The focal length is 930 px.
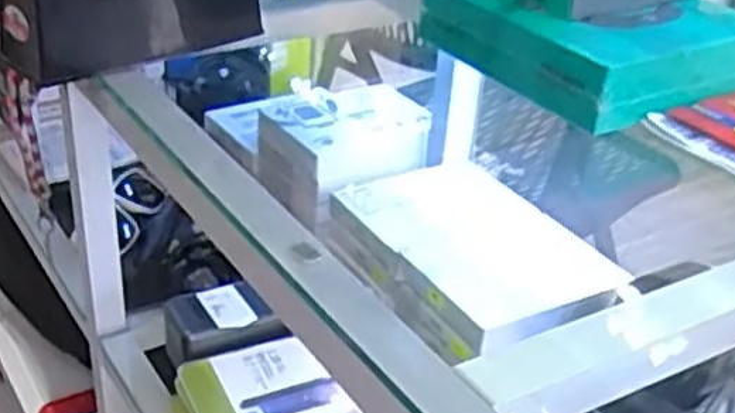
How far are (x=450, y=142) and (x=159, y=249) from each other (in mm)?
287

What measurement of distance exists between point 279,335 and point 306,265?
0.308 m

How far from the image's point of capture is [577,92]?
0.524 m

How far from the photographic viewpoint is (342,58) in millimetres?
1385

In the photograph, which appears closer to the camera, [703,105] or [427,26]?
[703,105]

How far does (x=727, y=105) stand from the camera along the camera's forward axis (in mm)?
552

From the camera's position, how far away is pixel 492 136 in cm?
141.6

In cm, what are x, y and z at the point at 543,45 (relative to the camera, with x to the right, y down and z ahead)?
(10.0, -9.1, 53.9)

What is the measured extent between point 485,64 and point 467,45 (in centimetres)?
1.9

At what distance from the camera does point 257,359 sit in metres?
0.676

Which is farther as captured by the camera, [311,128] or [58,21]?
[311,128]

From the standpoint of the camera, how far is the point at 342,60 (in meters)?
1.385

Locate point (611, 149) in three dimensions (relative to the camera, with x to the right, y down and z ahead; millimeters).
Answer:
(315, -74, 1222)

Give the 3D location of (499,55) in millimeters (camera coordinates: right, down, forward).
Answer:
(79, -90, 564)

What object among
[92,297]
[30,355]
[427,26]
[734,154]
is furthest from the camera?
[30,355]

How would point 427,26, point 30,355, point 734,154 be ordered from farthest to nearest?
1. point 30,355
2. point 427,26
3. point 734,154

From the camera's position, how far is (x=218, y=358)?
676 mm

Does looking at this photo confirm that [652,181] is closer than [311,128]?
No

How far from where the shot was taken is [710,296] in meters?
0.398

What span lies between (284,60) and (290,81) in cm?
3.6

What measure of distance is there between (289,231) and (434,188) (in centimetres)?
42.1

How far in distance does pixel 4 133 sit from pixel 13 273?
0.183 m

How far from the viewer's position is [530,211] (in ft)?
2.700
